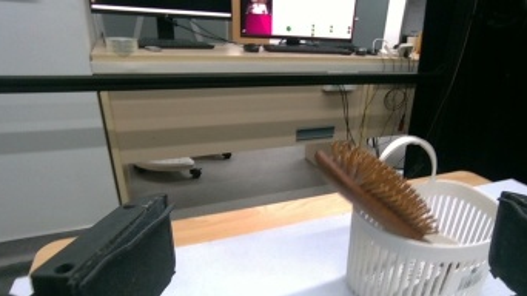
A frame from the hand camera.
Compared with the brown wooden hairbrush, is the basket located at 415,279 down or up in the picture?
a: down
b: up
a

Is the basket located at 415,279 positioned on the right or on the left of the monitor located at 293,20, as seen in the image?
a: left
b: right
b

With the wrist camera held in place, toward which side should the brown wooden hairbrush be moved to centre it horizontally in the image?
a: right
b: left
b

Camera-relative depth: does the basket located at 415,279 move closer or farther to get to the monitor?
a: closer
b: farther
b

